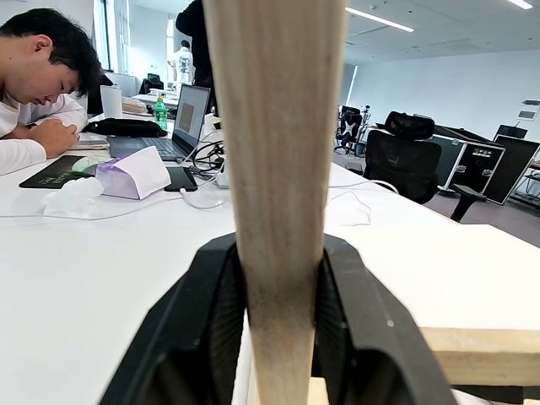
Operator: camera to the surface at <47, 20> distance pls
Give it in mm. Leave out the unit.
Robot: 661
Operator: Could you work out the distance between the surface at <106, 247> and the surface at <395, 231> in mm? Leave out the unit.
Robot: 562
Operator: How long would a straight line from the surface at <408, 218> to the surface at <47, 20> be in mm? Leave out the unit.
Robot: 1097
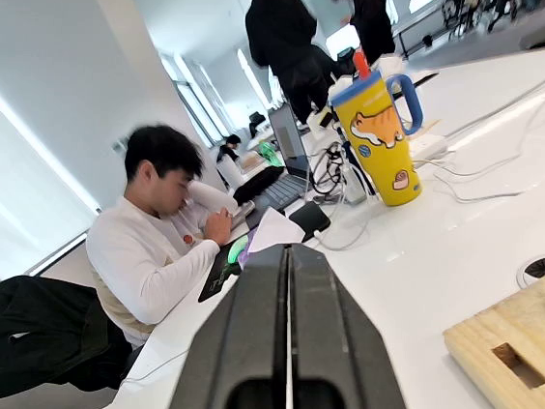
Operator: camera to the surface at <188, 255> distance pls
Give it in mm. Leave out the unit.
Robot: 782
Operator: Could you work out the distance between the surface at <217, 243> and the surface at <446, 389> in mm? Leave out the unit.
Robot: 712
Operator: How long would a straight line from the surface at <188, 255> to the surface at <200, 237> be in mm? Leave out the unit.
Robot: 352
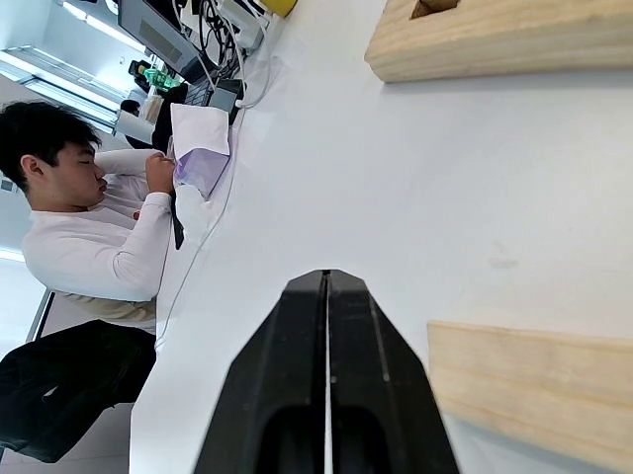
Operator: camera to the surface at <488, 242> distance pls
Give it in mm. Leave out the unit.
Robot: 138
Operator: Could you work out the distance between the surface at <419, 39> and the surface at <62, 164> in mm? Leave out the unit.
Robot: 918
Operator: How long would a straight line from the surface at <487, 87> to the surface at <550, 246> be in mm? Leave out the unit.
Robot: 95
